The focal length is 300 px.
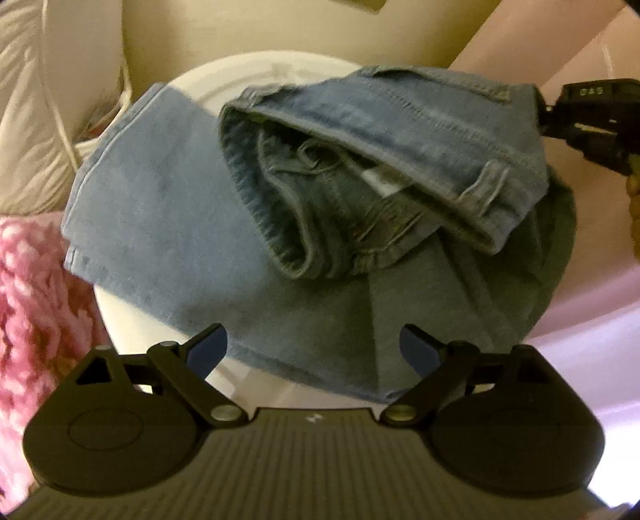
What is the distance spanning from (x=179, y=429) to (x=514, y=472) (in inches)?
2.66

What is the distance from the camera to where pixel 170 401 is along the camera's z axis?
0.195 feet

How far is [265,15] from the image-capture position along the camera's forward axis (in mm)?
290

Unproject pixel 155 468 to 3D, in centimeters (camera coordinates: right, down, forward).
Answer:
(-2.9, 3.9, 3.9)

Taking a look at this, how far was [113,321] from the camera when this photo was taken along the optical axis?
160mm

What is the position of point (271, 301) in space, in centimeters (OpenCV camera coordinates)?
(-2.7, 3.0, 19.0)

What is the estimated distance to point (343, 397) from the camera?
0.633 feet

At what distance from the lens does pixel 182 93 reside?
0.230 meters

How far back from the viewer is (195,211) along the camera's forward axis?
0.193 meters

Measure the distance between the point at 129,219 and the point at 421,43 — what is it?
0.468 meters

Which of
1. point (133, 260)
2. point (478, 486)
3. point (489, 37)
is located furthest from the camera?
point (489, 37)

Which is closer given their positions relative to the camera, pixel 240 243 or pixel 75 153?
pixel 240 243

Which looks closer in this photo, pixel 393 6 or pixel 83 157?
pixel 83 157

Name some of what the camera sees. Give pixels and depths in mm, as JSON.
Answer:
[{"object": "round white table", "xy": [240, 76], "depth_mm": 287}]

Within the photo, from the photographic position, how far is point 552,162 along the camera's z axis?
0.280m

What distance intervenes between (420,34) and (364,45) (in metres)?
0.094

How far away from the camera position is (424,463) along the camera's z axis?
4.3 cm

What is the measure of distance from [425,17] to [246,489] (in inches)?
20.21
